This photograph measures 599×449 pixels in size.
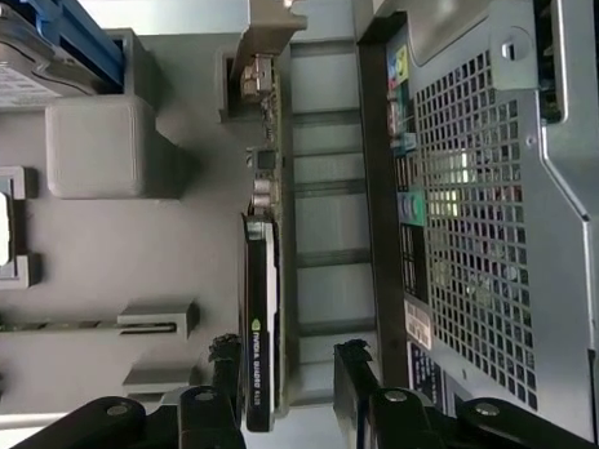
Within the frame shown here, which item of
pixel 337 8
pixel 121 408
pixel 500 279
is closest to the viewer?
pixel 121 408

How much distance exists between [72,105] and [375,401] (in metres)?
0.109

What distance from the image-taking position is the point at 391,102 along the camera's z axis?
0.860ft

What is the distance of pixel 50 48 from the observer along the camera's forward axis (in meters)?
0.163

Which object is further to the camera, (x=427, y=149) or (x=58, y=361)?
(x=58, y=361)

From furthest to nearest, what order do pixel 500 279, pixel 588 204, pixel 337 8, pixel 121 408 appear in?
pixel 337 8
pixel 500 279
pixel 588 204
pixel 121 408

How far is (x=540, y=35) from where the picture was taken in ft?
0.461

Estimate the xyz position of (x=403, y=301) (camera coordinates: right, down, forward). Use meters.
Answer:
(0.055, 0.041, 0.279)

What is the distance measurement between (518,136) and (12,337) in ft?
0.878

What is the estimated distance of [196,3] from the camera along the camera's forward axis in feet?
0.912

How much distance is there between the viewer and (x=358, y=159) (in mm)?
291

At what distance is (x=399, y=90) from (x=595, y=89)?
124 mm

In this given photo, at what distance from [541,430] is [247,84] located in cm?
17.7

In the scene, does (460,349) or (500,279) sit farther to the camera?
(460,349)

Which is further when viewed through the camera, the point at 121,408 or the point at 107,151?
the point at 107,151

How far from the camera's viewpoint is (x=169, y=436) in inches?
3.97

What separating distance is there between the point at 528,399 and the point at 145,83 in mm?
214

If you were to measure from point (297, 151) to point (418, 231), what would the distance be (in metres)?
0.084

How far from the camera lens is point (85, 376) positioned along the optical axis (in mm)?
276

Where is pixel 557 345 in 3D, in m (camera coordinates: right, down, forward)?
(0.069, 0.032, 0.141)

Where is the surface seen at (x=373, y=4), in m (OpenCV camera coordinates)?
(0.034, -0.101, 0.232)

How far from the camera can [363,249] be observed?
29.3 centimetres

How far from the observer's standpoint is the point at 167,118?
27.4cm
